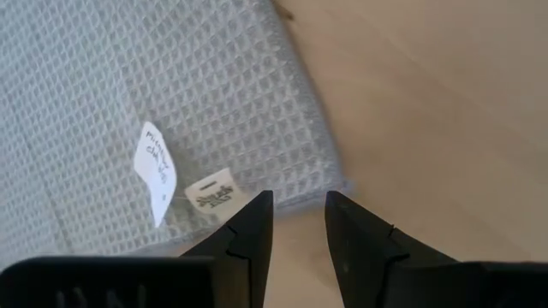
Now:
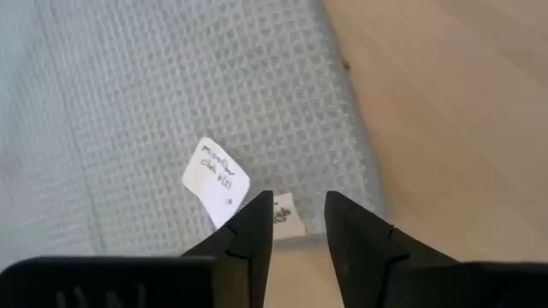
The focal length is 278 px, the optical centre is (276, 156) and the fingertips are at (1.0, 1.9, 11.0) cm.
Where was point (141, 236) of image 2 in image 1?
[105, 236]
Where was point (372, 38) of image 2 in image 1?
out of view
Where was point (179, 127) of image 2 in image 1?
[122, 113]
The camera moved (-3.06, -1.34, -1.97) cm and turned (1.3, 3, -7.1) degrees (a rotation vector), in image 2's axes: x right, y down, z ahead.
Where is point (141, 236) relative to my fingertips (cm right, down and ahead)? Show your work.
Match in image 1: (105, 236)
Lens distortion: small
Corrected for the turn = (105, 236) rotated by (-1.3, -3, 7.1) degrees = (74, 222)
Shift in x = 74 - 141 = -67 px
Pixels from centre = 74 - 276 = -202 px
Depth = (focal length · move right - pixels from centre · move ahead) / shift = (278 · (-3.06) - (-202) · (-1.97)) / (-67) = (-850.68 - 397.94) / (-67) = -1248.62 / (-67) = 18.6 cm
Right of the camera = (x - centre x) · depth / focal length = (141 - 276) · 18.6 / 278 = -9.0 cm
Down from the camera = (y - centre y) · depth / focal length = (236 - 156) · 18.6 / 278 = 5.4 cm
From the fingertips = (right, down, depth) - fingertips = (-9.0, 5.4, 18.6) - (1.0, 1.9, 11.0) = (-10.0, 3.5, 7.6) cm
Between the fingers? no
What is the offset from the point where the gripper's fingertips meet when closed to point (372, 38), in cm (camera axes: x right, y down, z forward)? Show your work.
Match in image 1: out of view, so can't triangulate
Depth by eye ≈ 13.7 cm
Right of the camera = (x - centre x) · depth / focal length = (372 - 276) · 13.7 / 278 = 4.7 cm
Down from the camera = (y - centre y) · depth / focal length = (38 - 156) · 13.7 / 278 = -5.8 cm
From the fingertips = (right, down, depth) - fingertips = (4.7, -5.8, 13.7) - (1.0, 1.9, 11.0) = (3.7, -7.7, 2.7) cm
Between the fingers? no
